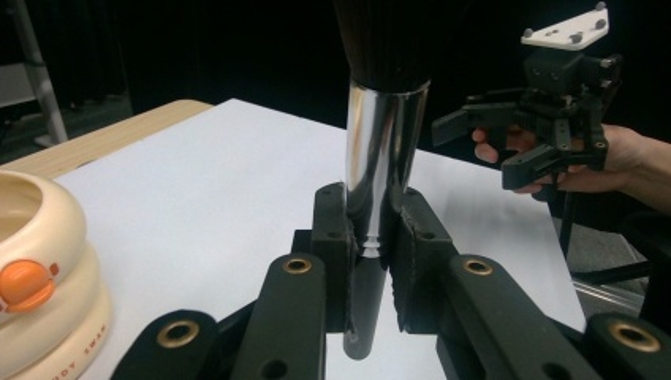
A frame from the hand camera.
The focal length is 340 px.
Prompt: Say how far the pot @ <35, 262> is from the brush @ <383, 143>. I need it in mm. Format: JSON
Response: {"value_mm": 161}

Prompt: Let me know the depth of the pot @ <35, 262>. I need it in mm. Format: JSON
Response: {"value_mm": 145}

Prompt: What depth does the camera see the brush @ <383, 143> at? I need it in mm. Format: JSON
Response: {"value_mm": 73}

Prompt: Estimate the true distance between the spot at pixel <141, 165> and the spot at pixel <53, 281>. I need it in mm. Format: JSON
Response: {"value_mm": 252}

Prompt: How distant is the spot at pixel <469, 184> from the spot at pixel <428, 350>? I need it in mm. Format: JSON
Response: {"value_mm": 263}

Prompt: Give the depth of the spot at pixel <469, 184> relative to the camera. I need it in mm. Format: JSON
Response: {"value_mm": 449}

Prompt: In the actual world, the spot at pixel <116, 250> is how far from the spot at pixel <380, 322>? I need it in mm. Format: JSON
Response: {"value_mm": 217}

